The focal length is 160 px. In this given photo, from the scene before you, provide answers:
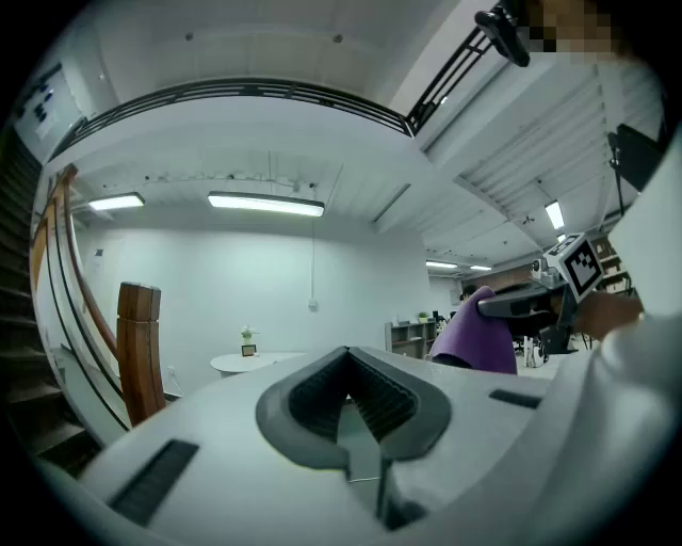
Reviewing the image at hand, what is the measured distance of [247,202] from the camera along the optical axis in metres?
1.338

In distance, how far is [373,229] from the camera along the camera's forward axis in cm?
248.2

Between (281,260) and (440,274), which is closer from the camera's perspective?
(281,260)

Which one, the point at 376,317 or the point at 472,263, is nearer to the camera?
the point at 376,317

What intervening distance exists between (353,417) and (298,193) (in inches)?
105.99

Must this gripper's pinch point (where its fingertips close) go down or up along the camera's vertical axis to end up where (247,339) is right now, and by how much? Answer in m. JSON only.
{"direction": "down", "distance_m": 0.656}

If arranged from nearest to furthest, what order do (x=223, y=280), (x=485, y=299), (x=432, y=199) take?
(x=485, y=299)
(x=223, y=280)
(x=432, y=199)

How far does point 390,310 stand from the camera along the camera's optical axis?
7.316ft

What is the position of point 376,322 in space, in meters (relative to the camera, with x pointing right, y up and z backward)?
(0.446, -0.701, -2.119)

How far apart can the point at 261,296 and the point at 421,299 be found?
2.346 m

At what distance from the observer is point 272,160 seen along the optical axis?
4.241ft

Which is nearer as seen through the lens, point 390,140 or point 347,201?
point 390,140

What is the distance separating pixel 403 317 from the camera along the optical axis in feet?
7.459

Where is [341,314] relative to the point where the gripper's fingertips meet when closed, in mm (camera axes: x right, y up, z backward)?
(-41, -488, -1887)

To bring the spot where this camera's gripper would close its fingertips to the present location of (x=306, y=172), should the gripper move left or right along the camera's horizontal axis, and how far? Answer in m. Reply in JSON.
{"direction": "left", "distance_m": 0.398}

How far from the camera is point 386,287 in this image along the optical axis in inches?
90.60

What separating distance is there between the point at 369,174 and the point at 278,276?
1.558 m

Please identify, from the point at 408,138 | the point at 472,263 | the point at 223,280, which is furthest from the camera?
the point at 472,263

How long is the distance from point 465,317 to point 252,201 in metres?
1.710

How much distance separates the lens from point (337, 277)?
2093 millimetres

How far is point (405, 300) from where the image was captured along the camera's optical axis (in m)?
2.353

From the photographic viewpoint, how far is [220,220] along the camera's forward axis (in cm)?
176.4

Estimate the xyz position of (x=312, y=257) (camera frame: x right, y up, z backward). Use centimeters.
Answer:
(-40.7, 18.1, -205.3)

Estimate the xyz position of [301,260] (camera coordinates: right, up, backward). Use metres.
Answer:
(-0.547, 0.136, -1.995)

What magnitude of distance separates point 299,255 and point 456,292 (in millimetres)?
4912

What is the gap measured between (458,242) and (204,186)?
14.995 feet

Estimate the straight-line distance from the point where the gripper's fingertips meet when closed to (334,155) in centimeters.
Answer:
143.1
